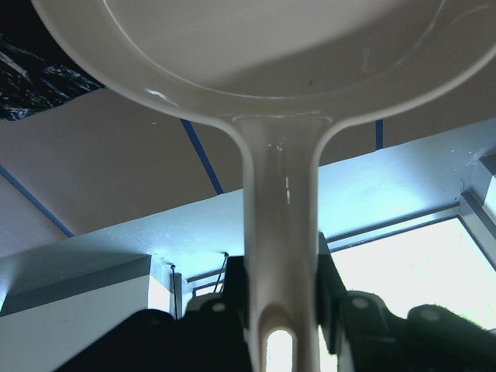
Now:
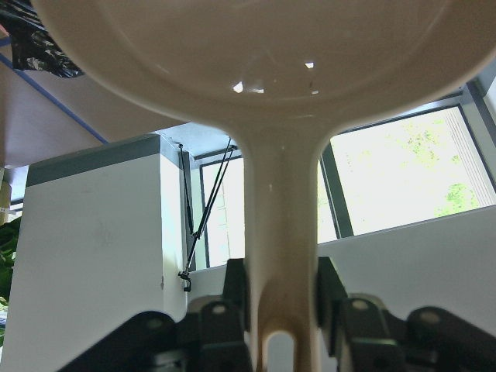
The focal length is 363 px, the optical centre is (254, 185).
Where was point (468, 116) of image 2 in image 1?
[470, 226]
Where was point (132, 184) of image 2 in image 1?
[116, 310]
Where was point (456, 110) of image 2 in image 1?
[456, 221]
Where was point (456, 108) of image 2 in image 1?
[456, 219]
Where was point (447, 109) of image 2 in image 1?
[447, 221]
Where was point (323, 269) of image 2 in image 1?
on the gripper
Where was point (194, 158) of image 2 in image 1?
[186, 280]
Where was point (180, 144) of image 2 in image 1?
[172, 265]
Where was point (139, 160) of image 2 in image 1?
[127, 283]
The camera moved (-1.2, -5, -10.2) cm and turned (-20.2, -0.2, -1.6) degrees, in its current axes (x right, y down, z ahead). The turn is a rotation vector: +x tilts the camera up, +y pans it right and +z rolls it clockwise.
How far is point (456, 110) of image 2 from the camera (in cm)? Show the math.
In image 1: (456, 221)
Lens distortion: small
Without the rotation = (456, 221) rotated by (20.2, 0.2, 1.6) degrees = (464, 97)
Disparity in y = 97 − 110 = -13 px
Pixels from centre = 97 − 185 = -88 px
Depth = (focal length × move down − pixels from centre × move ahead) ÷ disparity = (363 × (-5) − (-88) × (-10.2)) ÷ (-13) = (-1815 − 897.6) ÷ (-13) = -2712.6 ÷ (-13) = 208.7 cm
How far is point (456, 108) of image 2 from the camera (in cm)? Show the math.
In image 1: (456, 219)
Lens distortion: small
Without the rotation = (456, 219) rotated by (20.2, 0.2, 1.6) degrees = (464, 95)
Disparity in y = 95 − 108 = -13 px
Pixels from centre = 95 − 185 = -90 px
Depth = (focal length × move down − pixels from centre × move ahead) ÷ disparity = (363 × (-5) − (-90) × (-10.2)) ÷ (-13) = (-1815 − 918) ÷ (-13) = -2733 ÷ (-13) = 210.2 cm
